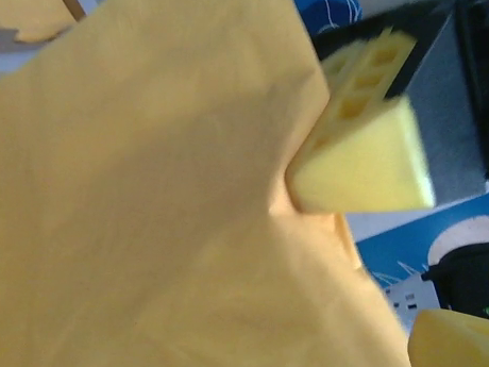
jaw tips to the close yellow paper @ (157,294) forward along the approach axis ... 3cm
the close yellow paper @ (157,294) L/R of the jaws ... left
